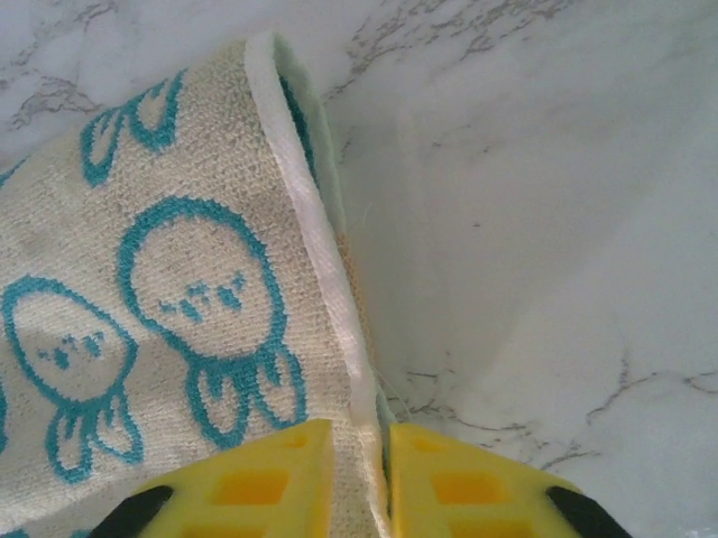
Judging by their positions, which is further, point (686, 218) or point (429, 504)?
point (686, 218)

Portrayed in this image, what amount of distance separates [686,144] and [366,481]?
4.04 inches

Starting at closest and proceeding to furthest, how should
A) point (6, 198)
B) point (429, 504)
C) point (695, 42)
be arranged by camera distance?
point (429, 504), point (695, 42), point (6, 198)

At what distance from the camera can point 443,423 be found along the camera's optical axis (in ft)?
0.384

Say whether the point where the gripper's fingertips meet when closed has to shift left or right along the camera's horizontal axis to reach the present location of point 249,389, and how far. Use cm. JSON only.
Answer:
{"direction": "left", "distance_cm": 2.8}

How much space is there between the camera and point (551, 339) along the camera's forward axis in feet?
0.348

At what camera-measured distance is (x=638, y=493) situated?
0.337 feet

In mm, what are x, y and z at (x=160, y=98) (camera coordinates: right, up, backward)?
(-45, 40, -101)

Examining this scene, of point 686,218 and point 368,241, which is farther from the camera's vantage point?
point 368,241

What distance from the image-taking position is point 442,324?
115 mm

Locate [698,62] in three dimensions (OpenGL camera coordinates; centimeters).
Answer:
(7.1, 4.4, -9.1)

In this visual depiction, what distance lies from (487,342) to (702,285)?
0.156 ft

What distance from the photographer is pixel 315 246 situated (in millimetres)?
93

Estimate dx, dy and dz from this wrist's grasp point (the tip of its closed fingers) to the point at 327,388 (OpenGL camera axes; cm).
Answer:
(-0.8, 0.9, -1.0)

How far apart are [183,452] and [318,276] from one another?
6.8cm

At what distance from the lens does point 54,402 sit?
13.8 centimetres

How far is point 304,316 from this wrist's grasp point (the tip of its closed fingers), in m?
0.030

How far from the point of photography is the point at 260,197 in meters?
0.096

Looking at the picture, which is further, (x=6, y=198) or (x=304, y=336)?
(x=6, y=198)

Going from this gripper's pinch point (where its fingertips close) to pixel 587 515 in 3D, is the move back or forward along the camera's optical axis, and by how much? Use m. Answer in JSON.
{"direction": "back", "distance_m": 0.036}

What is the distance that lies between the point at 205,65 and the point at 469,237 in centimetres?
7.3

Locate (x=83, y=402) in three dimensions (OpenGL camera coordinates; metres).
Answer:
(-0.084, -0.040, -0.133)

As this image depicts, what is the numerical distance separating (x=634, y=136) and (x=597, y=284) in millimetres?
34

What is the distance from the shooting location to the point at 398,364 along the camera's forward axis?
0.393ft

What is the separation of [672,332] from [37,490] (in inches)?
7.46

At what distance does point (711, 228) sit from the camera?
3.67 inches

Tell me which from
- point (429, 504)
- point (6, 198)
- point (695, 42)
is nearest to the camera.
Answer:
point (429, 504)
